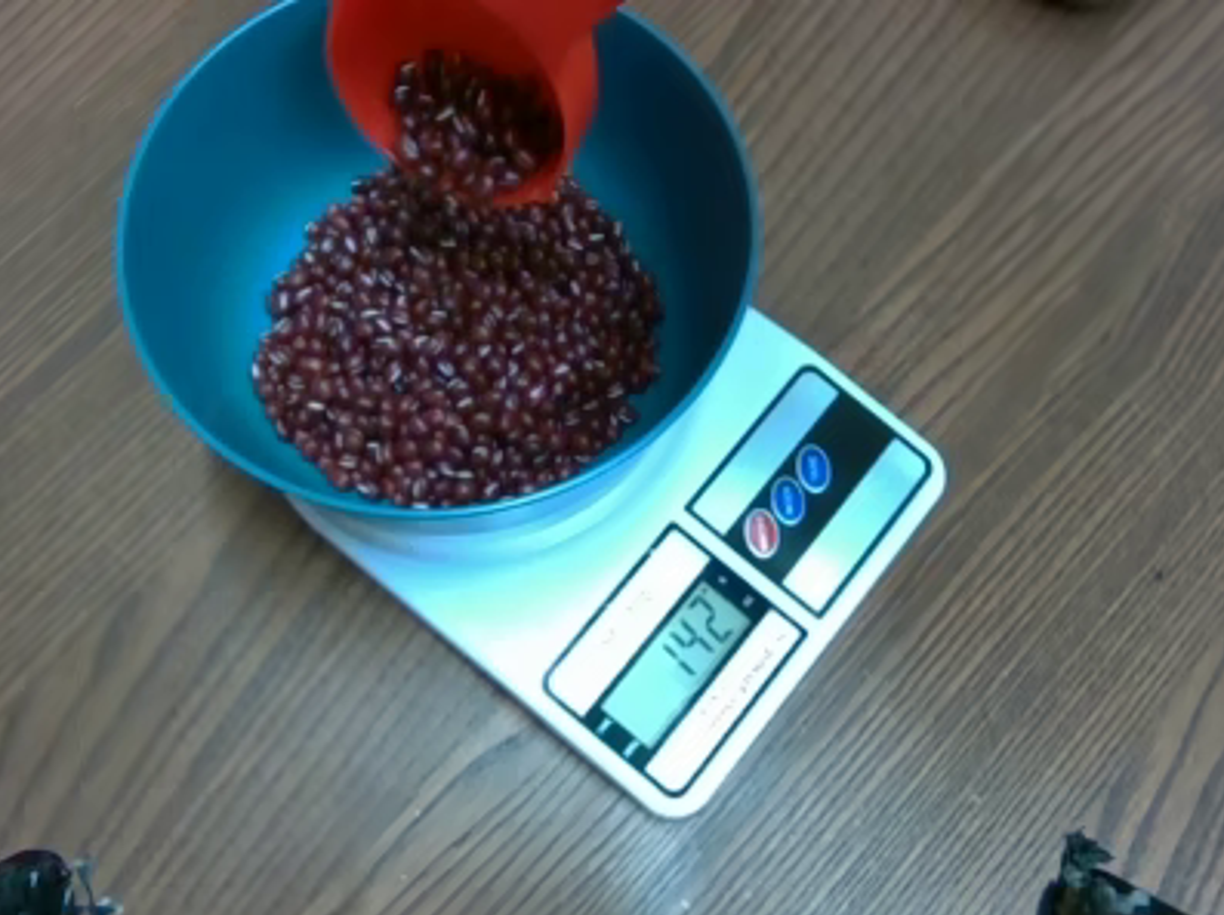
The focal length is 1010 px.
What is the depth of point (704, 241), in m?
0.293
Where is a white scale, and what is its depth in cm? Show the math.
Location: (645, 599)
Edge pixels: (485, 668), (776, 325)
Size in pixels = √((776 - 485)² + (668 - 325)²) = 450 px
Physical size ≈ 15.0 cm
Depth = focal length · physical size / size in pixels = 1010 · 15.0 / 450 = 33.7 cm
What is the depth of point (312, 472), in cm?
29.5
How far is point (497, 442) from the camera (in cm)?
29.4
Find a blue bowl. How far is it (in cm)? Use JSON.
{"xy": [254, 155], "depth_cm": 29.8}
